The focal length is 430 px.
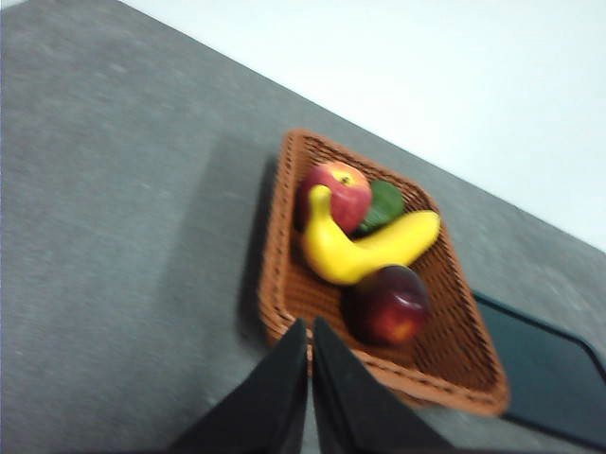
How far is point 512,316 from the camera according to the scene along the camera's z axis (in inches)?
20.45

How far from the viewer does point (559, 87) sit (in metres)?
0.711

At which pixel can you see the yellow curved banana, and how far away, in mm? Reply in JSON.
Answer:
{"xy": [355, 254], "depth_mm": 354}

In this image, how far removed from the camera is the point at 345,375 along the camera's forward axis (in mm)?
88

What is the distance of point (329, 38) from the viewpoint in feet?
2.169

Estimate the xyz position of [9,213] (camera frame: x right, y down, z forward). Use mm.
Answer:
(-200, -9, 287)

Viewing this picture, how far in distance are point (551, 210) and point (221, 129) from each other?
0.706 meters

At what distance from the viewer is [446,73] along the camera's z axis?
69.6 centimetres

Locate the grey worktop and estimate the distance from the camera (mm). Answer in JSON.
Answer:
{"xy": [113, 236], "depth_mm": 316}

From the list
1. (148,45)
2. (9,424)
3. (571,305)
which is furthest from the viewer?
(571,305)

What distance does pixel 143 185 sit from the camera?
371 millimetres

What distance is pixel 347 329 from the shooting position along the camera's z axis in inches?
13.76

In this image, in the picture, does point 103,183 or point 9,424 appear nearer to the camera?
point 9,424

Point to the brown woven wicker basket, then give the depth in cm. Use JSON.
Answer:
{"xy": [284, 313], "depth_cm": 25.4}

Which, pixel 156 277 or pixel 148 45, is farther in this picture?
pixel 148 45

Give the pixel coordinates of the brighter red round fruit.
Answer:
[337, 191]

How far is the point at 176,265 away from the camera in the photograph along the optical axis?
0.325m

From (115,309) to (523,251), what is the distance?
0.637m

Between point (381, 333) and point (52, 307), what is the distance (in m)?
0.217

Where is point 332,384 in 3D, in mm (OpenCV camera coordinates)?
(4, 31, 85)

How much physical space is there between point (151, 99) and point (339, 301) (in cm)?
30.9
